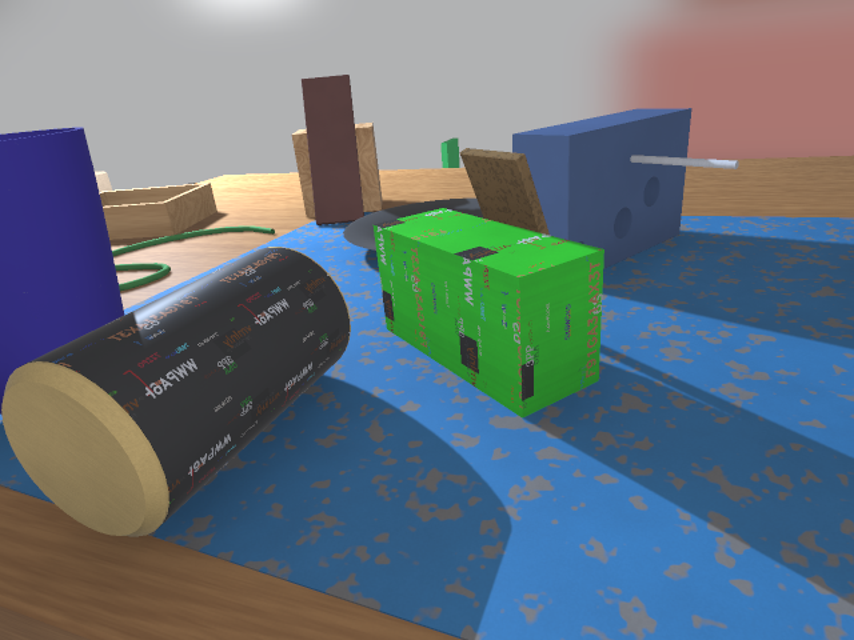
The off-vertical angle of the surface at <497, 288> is 0°.
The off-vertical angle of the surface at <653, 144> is 0°.
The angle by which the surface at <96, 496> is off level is 90°.
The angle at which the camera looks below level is 24°.
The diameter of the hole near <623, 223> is 0.021 metres.
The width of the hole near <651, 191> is 0.021 metres.
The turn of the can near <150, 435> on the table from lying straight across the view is 68°.
